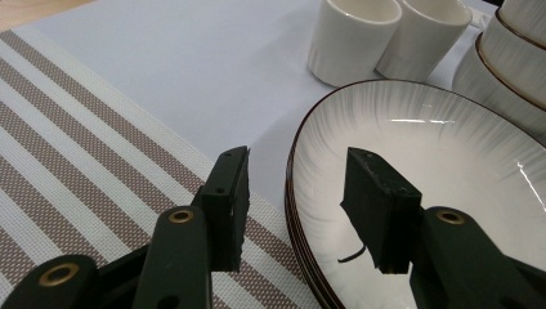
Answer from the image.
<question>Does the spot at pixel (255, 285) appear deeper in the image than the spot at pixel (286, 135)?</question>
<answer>no</answer>
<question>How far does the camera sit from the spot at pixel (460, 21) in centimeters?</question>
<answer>From where the picture was taken, the spot at pixel (460, 21) is about 23.7 centimetres away.</answer>
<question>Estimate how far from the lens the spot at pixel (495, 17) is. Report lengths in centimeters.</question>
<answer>The camera sees the spot at pixel (495, 17) at a depth of 19.7 centimetres.</answer>
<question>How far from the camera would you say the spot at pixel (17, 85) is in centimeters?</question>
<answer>The spot at pixel (17, 85) sits 20.4 centimetres from the camera.</answer>
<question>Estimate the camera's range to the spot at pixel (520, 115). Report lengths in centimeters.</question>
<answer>The camera is separated from the spot at pixel (520, 115) by 18.3 centimetres.</answer>
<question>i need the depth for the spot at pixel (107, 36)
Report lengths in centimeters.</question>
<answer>The distance between the lens and the spot at pixel (107, 36) is 25.2 centimetres.</answer>
